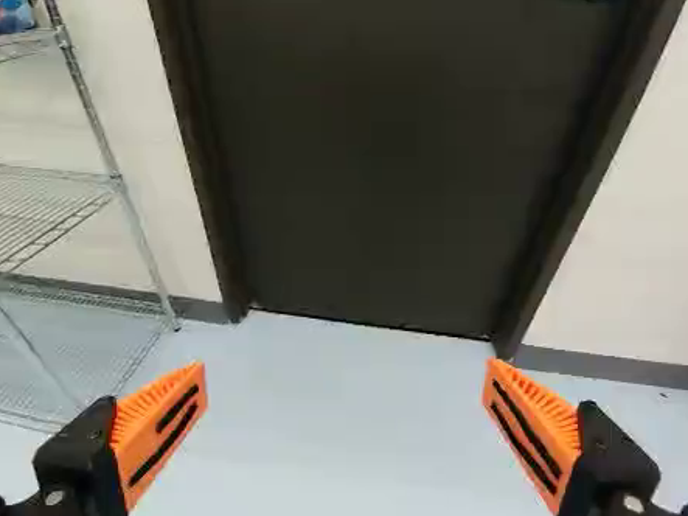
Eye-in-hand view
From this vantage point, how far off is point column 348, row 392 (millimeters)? ~1072 millimeters
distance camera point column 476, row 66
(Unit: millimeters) ~817 millimeters
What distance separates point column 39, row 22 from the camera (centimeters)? ~79.0 centimeters
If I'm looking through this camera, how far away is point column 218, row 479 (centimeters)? ~86.0 centimeters
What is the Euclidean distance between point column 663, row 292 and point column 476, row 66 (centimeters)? ~76.7 centimeters
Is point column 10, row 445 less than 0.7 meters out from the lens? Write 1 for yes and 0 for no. 0
